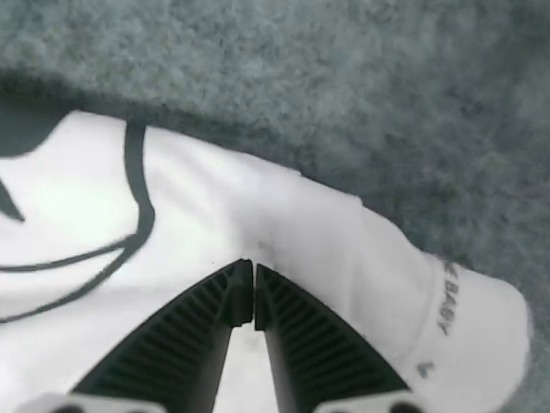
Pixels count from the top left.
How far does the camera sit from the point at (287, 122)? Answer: 5 inches
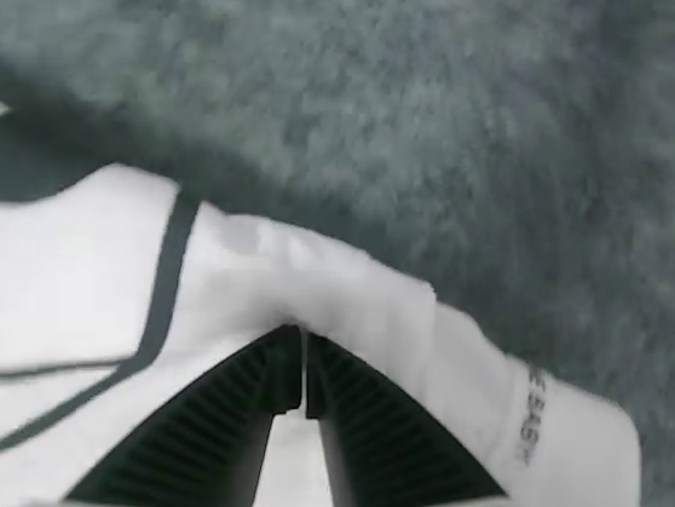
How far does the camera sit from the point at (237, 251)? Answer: 5 inches
